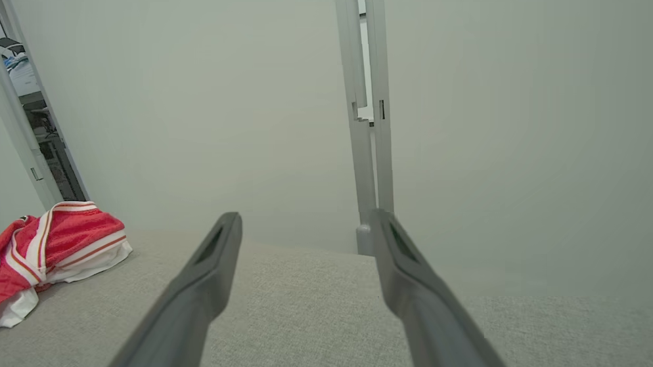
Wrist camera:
Please report the distance between the lens and the surface at x=462, y=172. Roughly 60.6 cm from the viewpoint.
So how far away from us is the surface at x=45, y=292 in this picture? Approximately 37.6 cm.
What is the depth value of the surface at x=554, y=144? Roughly 53.6 cm.
How far away from the viewer does the surface at x=188, y=339 sit? That's 6.7 cm.
